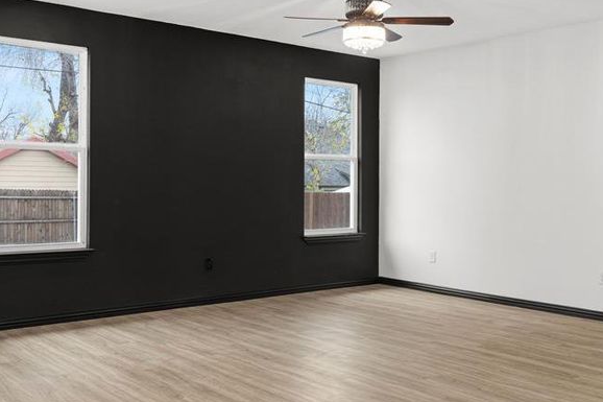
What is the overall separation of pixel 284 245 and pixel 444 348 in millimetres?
2713

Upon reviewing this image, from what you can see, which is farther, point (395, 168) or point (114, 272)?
point (395, 168)

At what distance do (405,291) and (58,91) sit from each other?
13.6 ft

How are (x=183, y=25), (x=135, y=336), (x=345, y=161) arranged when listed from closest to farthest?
1. (x=135, y=336)
2. (x=183, y=25)
3. (x=345, y=161)

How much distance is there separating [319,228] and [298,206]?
472 mm

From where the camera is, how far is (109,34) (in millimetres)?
6044

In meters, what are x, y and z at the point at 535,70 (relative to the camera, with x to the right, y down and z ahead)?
(2.27, -1.26, 6.55)

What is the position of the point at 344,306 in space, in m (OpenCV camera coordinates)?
(0.42, 1.02, 6.64)

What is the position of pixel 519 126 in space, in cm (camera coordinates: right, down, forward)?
(216, -73, 672)

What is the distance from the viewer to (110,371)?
4297mm

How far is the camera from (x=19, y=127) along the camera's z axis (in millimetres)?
5684

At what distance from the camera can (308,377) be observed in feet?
13.7

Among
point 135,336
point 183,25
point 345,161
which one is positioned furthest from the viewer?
point 345,161

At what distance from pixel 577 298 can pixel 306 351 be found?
2.85 meters

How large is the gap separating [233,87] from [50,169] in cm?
196

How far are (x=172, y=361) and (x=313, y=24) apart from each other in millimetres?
3455

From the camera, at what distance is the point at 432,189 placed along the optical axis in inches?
298

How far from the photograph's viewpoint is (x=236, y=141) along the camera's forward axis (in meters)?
6.90

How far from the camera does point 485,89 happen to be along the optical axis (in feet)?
22.9

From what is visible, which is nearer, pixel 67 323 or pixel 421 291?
pixel 67 323

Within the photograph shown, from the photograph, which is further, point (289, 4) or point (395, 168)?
point (395, 168)

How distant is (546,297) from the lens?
255 inches

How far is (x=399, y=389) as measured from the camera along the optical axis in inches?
154
